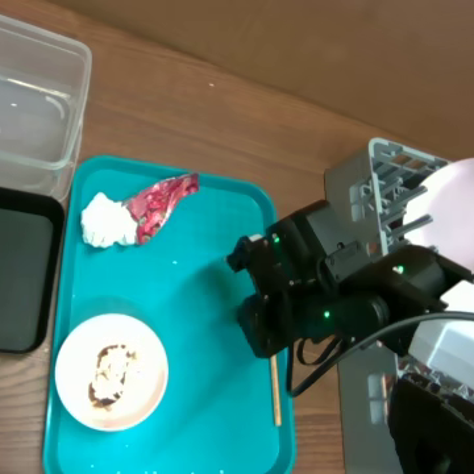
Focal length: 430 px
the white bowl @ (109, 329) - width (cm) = 12.0
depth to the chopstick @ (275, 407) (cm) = 55.5
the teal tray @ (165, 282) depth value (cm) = 56.5
